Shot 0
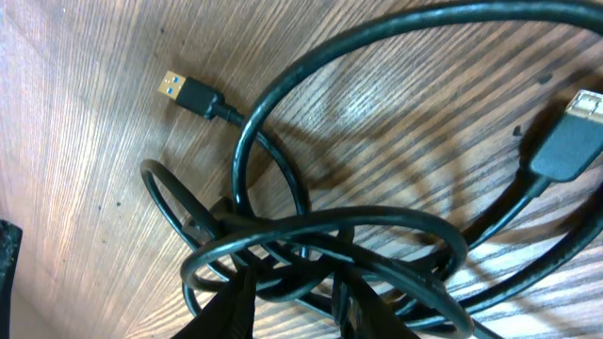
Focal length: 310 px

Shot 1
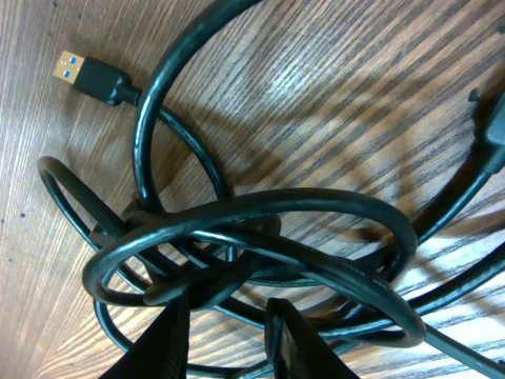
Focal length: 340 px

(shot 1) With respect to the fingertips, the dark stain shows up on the right side of the frame.
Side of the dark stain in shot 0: right.
